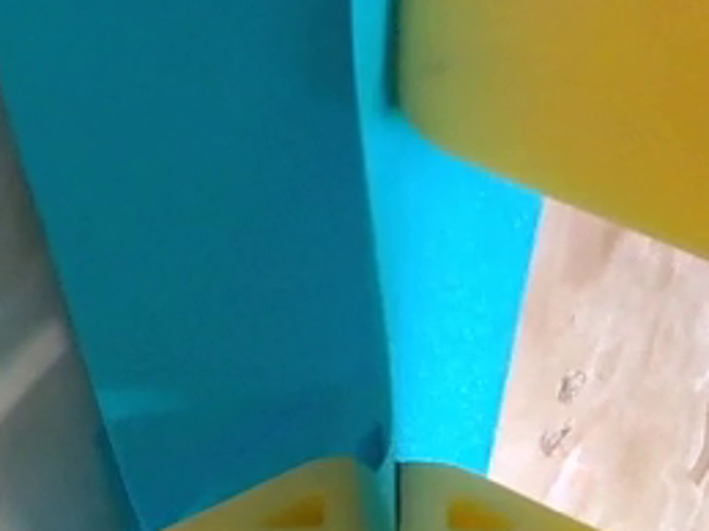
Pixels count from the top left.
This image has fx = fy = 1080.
Prompt: How far is the surface at (516,4) from where the picture was taken? Answer in a sentence.
Response: Along the camera's viewing axis, the surface at (516,4) is 7.1 cm out.

Prompt: Of the surface at (250,80) and the surface at (617,327), which has the smaller depth? Answer in a sentence.
Response: Of the surface at (250,80) and the surface at (617,327), the lower depth value goes to the surface at (250,80).

Prompt: Could you tell me how far apart the surface at (633,176) and the surface at (250,80) really are? Answer in a sentence.
Response: Measured point to point, the surface at (633,176) and the surface at (250,80) are 3.6 cm apart.

